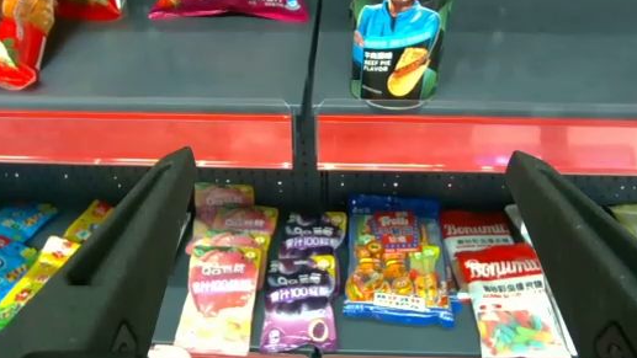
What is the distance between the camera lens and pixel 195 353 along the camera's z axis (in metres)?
0.562

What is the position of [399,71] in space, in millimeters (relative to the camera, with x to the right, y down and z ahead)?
(55, -71, 266)

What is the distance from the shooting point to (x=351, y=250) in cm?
64.1

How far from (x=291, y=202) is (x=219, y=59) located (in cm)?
42.3

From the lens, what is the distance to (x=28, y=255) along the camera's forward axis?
687 millimetres

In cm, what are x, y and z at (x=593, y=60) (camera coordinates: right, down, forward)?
(23.2, -10.0, 33.0)

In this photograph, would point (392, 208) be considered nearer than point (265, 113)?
No

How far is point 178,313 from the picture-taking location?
0.606m

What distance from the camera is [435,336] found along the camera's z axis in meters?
0.568

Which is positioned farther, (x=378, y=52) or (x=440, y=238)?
(x=440, y=238)

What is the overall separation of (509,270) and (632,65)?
37.0 cm

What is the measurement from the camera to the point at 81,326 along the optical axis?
67mm

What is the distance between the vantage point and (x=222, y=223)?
70.4 centimetres

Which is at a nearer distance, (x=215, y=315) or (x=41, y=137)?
(x=41, y=137)

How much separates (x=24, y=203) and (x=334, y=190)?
59.0 centimetres

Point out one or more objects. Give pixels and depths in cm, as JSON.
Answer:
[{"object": "green-black can", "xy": [398, 27], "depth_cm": 24.9}, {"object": "red shelf lip", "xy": [484, 144], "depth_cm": 27.8}]

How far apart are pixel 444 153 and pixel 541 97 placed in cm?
8.3

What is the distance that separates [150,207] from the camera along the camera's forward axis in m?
0.096
